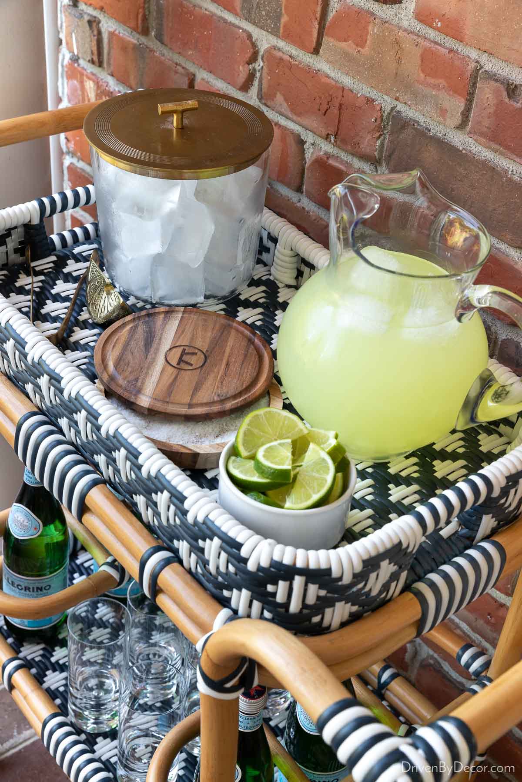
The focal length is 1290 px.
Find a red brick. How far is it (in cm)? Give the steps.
Position in the image: (321, 104)
Endpoints: (263, 66), (376, 140)
Size in pixels = √((376 - 263)² + (140 - 66)²) = 135 px
True size ≈ 13.7 cm
Distance = focal length · true size / size in pixels = 1290 · 13.7 / 135 = 130.9 cm
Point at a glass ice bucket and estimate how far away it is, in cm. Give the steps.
Position in the image: (179, 192)
Endpoints: (171, 89), (187, 303)
Size in pixels = √((187 - 171)² + (303 - 89)²) = 215 px
True size ≈ 20.1 cm
Distance = focal length · true size / size in pixels = 1290 · 20.1 / 215 = 120.6 cm
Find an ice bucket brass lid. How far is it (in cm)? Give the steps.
Position in the image: (178, 134)
Endpoints: (84, 129), (272, 137)
Size in pixels = √((272 - 84)² + (137 - 129)²) = 188 px
True size ≈ 17.5 cm
Distance = focal length · true size / size in pixels = 1290 · 17.5 / 188 = 120.1 cm
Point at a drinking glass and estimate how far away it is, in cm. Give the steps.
Position in the image: (95, 661)
Endpoints: (92, 732), (98, 598)
Size in pixels = √((98 - 92)² + (732 - 598)²) = 134 px
True size ≈ 14.3 cm
Distance = focal length · true size / size in pixels = 1290 · 14.3 / 134 = 137.7 cm
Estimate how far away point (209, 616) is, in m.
0.970
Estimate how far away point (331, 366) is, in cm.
106.0
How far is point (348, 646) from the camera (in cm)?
96.3
